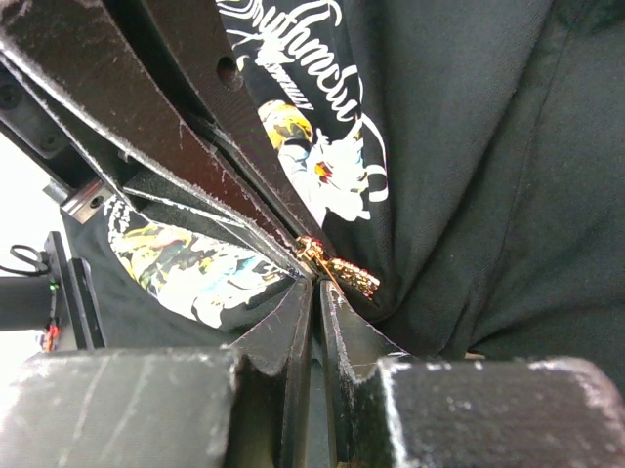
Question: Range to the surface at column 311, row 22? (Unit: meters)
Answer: Its depth is about 0.208 m.

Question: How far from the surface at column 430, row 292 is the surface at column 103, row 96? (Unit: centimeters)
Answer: About 13.0 cm, straight-line.

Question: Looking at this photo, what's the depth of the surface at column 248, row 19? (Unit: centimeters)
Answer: Somewhere near 23.2 cm.

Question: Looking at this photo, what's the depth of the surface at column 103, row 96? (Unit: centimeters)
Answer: Roughly 8.9 cm from the viewpoint.

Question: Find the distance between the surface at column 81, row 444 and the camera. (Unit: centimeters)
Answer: Looks like 2.9 cm.

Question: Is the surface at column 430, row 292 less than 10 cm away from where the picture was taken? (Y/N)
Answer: N

